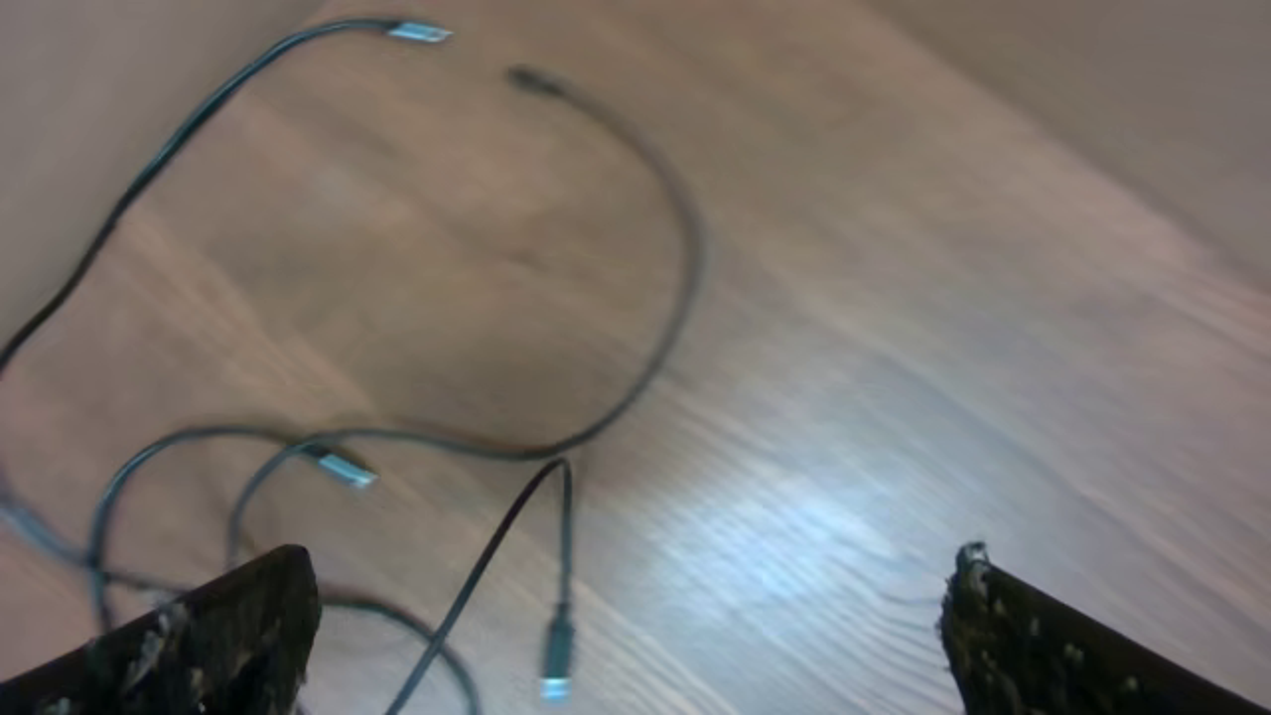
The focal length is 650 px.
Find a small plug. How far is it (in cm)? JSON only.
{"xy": [342, 467], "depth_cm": 36.3}
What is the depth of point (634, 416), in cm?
36.6
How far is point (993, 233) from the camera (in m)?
0.378
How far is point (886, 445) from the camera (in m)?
0.363
